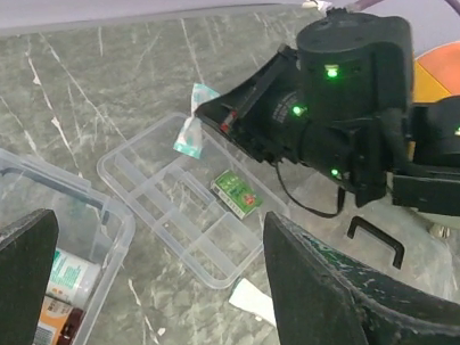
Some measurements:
(1) I want to know how far the small green box @ [229, 186] is from the black handle @ [358, 222].
Solution: 6.9 in
(2) What is the real-world size of the small green box @ [229, 186] at its longest?
Solution: 2.4 in
